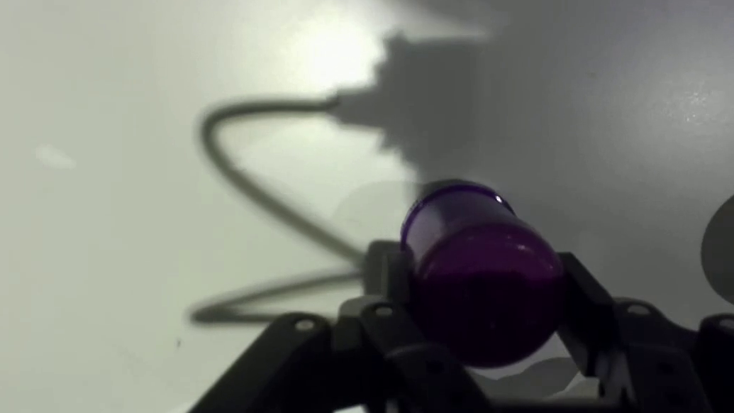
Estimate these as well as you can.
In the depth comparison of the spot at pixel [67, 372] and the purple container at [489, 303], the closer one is the purple container at [489, 303].
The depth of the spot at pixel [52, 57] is 202 mm.
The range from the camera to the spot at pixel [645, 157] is 191 mm.
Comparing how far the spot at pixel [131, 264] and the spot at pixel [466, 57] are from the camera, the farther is the spot at pixel [131, 264].
